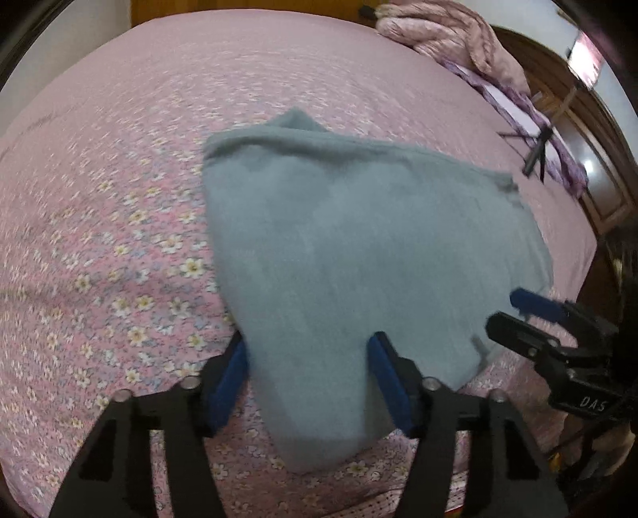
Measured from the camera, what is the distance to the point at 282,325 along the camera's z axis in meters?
0.102

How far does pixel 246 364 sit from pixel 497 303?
16.5cm

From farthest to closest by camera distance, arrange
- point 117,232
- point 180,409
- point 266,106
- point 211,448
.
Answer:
point 266,106
point 117,232
point 211,448
point 180,409

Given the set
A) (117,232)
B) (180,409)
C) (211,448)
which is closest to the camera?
(180,409)

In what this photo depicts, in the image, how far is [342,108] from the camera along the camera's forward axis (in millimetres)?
206

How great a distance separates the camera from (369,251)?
121 mm

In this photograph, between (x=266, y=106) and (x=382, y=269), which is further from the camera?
(x=266, y=106)

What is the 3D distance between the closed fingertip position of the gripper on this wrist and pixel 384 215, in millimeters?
79

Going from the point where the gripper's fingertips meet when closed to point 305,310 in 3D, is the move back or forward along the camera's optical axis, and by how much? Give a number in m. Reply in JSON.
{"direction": "back", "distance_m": 0.025}

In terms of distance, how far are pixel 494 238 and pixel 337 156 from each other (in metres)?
0.145

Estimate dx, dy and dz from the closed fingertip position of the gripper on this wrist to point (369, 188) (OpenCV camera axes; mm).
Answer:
(36, -85, 6)

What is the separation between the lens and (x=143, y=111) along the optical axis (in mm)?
152

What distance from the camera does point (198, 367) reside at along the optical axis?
0.355 ft

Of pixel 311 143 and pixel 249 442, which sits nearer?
pixel 249 442

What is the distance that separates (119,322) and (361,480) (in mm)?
160

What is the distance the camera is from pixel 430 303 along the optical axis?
0.403ft

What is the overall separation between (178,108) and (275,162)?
5.37 inches

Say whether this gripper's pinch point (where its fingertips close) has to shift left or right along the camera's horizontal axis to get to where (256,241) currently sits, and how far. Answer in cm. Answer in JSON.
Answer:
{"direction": "left", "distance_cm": 2.5}

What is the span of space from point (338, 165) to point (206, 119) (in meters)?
0.122

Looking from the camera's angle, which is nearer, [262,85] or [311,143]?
[311,143]

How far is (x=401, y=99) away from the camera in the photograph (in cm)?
26.0

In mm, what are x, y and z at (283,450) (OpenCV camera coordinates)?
(-12, 81, 90)

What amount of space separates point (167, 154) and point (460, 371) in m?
0.237

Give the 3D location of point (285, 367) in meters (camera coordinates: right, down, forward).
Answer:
(-0.011, 0.040, 0.097)

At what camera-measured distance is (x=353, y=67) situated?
0.281 meters

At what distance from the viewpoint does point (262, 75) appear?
0.211m

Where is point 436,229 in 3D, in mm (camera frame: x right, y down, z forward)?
(79, -27, 138)
